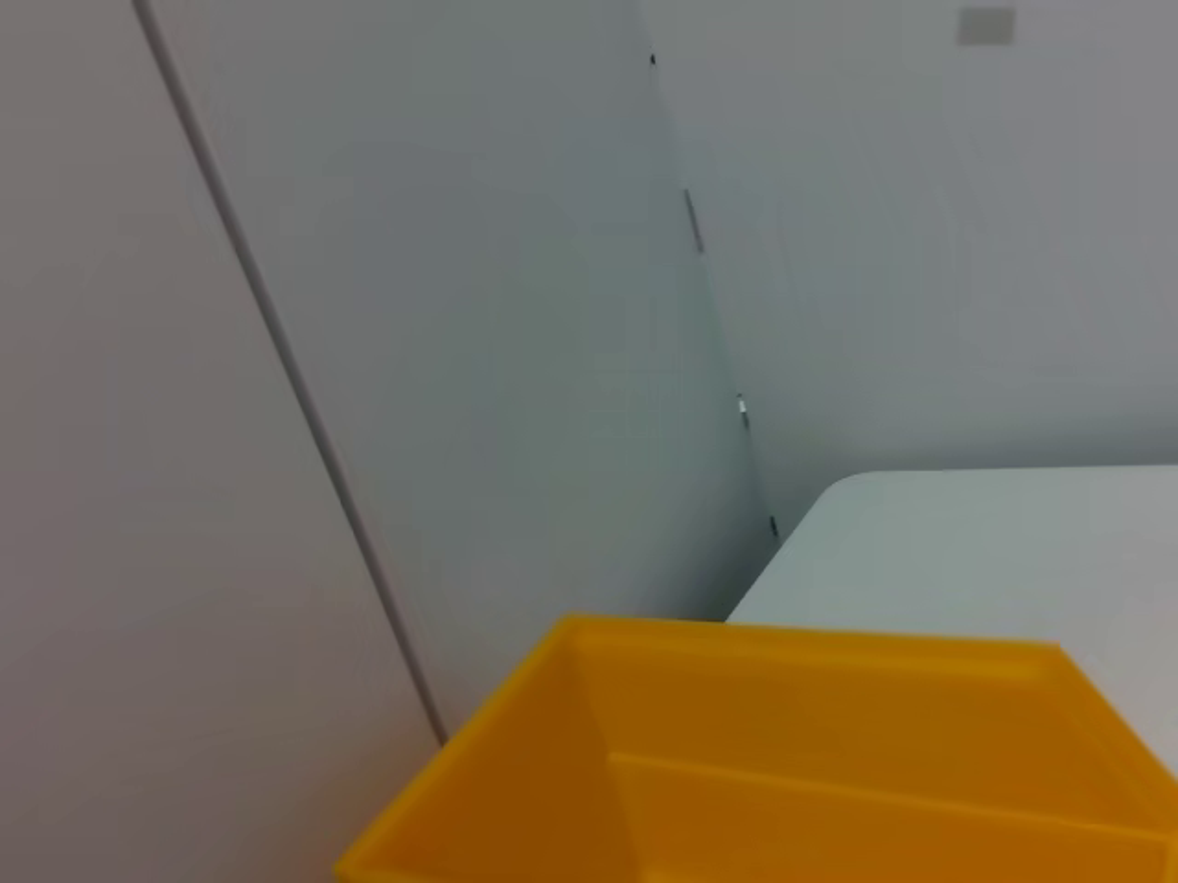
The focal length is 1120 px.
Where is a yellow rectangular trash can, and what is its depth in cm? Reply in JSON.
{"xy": [652, 753], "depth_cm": 43.0}
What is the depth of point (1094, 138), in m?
0.615
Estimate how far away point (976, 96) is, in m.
0.631
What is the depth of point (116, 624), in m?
0.348
